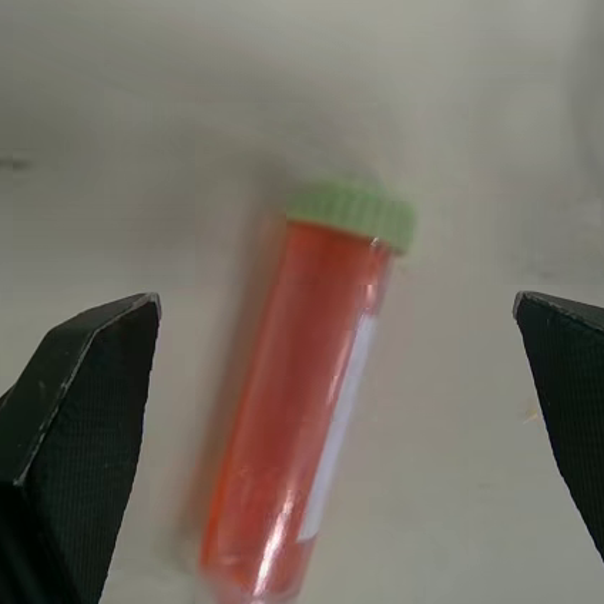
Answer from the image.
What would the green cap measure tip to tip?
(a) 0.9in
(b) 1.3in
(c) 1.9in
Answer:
(b)
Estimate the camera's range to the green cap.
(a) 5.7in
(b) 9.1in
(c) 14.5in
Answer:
(a)
